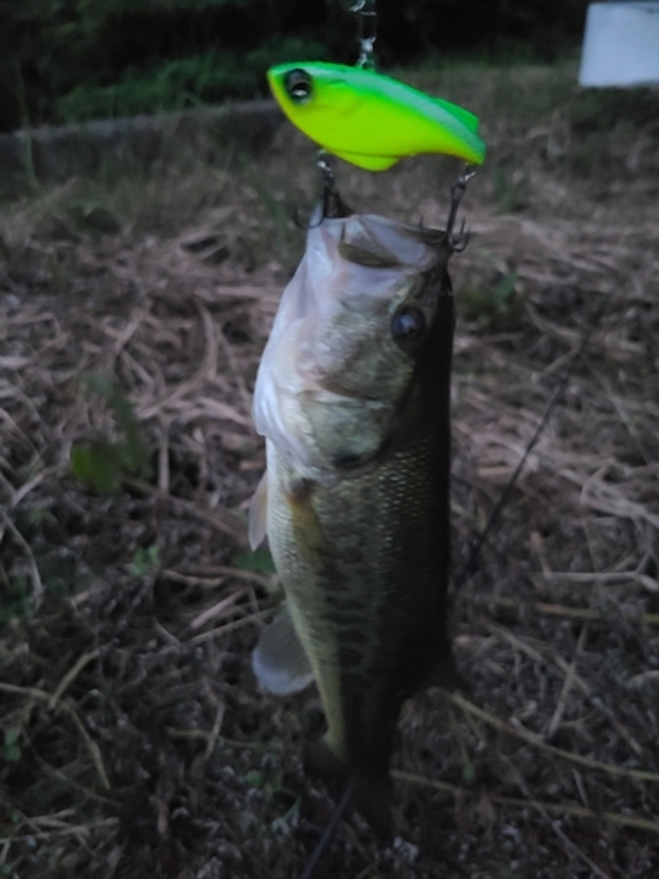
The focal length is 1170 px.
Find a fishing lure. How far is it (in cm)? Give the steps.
Position in the image: (371, 115)
Opposite edges: (271, 87), (484, 146)
Apparent size = √((484 - 271)² + (146 - 87)²) = 221 px
Physical size ≈ 6.6 cm
Distance = focal length · physical size / apparent size = 1170 · 6.6 / 221 = 34.9 cm
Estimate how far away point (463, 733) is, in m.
0.62
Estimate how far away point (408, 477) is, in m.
0.42
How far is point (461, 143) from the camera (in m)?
0.35
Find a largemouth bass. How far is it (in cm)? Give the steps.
Position in the image: (361, 489)
Opposite edges: (361, 811), (366, 215)
Apparent size = √((366 - 361)² + (811 - 215)²) = 596 px
Physical size ≈ 21.6 cm
Distance = focal length · physical size / apparent size = 1170 · 21.6 / 596 = 42.4 cm
